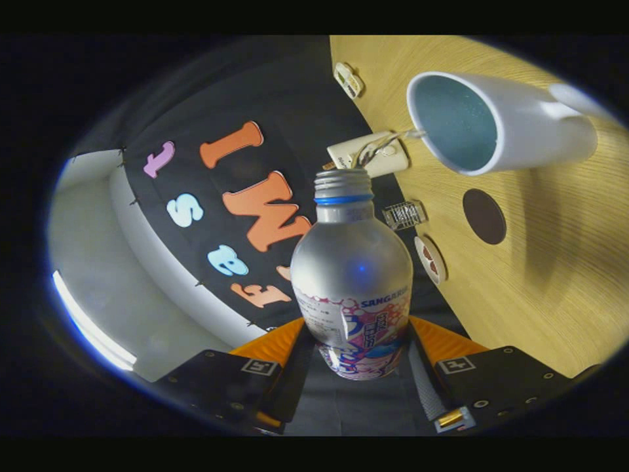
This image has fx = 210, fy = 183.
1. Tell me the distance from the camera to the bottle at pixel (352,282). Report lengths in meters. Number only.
0.085
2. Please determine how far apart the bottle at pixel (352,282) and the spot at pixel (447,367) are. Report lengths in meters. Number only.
0.059
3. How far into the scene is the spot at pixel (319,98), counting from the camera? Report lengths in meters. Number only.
0.621
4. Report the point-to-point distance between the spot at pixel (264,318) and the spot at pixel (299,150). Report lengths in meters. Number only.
1.308
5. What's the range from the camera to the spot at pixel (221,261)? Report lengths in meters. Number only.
1.098
